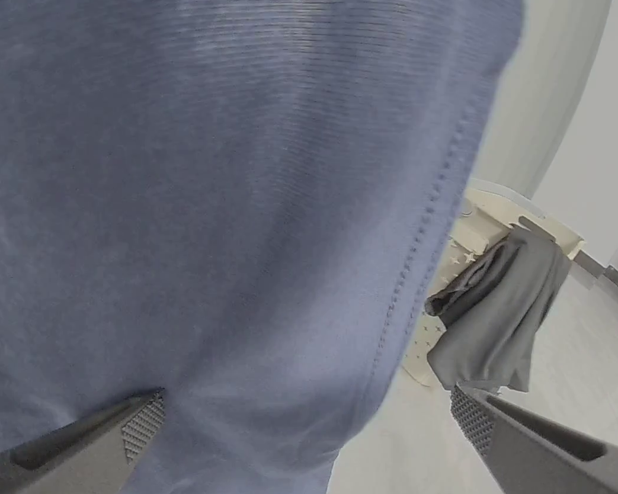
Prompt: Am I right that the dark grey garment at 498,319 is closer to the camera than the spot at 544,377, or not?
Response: Yes.

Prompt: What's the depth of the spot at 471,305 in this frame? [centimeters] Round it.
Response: 40 cm.

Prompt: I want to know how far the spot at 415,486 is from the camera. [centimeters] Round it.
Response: 39 cm.

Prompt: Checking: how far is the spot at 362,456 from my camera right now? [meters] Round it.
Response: 0.41 m.

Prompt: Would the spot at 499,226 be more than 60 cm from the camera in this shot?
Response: No.

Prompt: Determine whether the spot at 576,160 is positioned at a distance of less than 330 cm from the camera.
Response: Yes.

